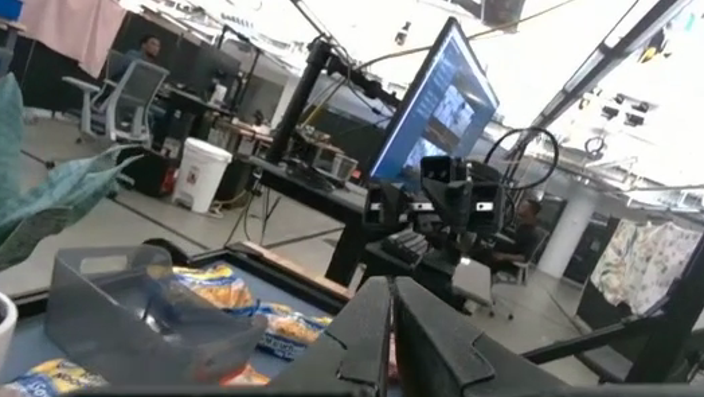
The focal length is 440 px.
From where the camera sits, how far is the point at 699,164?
13.615 feet

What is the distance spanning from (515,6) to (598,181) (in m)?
2.137

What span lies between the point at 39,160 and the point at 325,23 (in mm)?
3034

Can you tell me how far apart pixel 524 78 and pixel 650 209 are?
6.791 ft

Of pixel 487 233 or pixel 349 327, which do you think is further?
pixel 487 233

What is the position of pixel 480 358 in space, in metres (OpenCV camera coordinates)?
(0.019, 0.024, 0.064)

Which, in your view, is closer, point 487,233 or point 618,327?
point 487,233

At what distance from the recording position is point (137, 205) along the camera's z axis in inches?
144.53

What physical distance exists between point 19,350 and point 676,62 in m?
4.735

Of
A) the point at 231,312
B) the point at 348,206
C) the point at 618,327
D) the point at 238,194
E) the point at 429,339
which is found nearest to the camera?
the point at 429,339

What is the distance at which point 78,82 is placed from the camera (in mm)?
3436

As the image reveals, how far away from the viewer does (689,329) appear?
2.090 ft

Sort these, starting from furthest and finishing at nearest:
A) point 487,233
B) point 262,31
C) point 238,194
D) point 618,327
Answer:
point 262,31 > point 238,194 > point 618,327 > point 487,233

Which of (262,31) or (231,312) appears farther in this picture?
(262,31)

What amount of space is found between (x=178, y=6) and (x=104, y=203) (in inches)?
107.96

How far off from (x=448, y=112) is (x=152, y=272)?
0.927 m

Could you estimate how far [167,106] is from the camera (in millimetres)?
4315

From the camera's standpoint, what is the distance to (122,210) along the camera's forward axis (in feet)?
11.108

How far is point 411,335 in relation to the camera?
82 mm

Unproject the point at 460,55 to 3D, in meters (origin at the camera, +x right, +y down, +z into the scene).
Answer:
(0.272, -0.357, 1.111)

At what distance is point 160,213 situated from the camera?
3670mm

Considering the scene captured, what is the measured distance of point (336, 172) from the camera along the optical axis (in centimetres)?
158.1

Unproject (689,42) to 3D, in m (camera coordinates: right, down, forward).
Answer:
(2.767, -1.275, 3.594)
